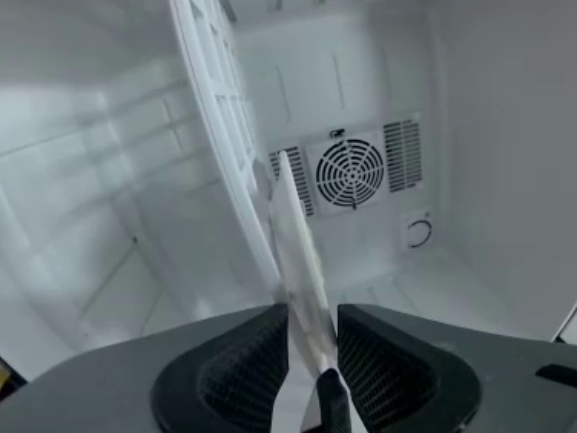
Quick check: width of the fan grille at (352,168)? 3.2 inches
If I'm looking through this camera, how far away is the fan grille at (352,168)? 10.2 inches
